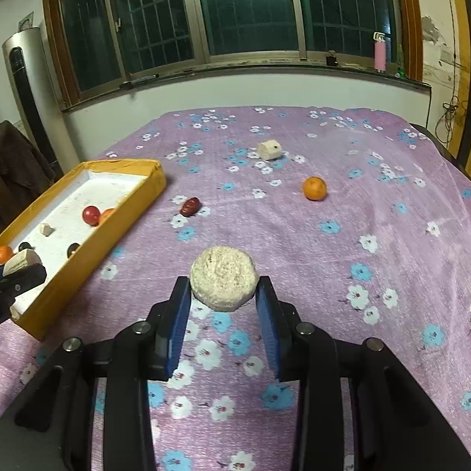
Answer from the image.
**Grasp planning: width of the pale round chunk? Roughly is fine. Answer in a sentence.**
To fit around the pale round chunk, the fingers should spread 34 millimetres.

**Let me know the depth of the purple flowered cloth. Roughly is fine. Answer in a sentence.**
The camera depth at the purple flowered cloth is 194 millimetres.

